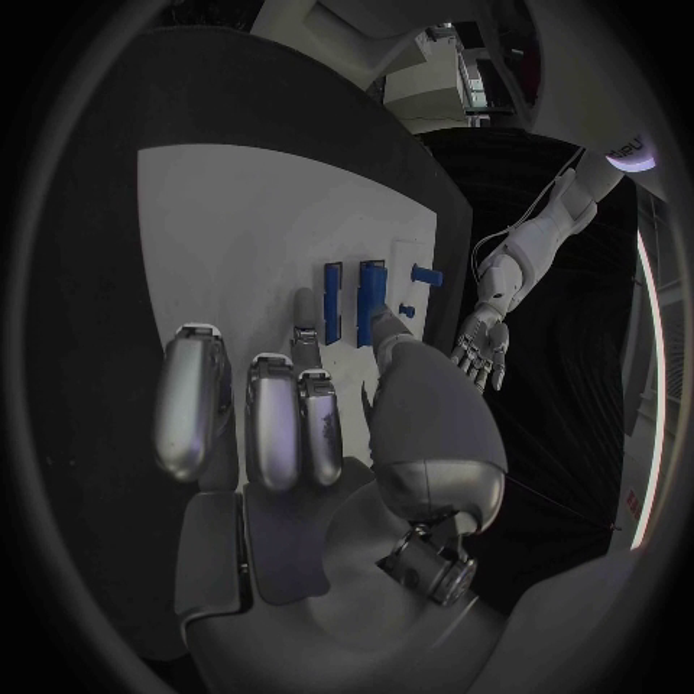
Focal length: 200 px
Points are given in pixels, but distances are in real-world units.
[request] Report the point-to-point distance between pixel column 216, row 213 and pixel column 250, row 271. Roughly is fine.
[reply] 4 centimeters
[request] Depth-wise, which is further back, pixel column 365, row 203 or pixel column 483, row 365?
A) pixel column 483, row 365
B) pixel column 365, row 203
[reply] A
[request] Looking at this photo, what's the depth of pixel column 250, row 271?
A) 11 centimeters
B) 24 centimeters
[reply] A
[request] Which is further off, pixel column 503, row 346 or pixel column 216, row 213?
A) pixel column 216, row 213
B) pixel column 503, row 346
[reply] B
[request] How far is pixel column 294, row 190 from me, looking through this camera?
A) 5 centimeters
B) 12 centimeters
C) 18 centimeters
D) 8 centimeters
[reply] B
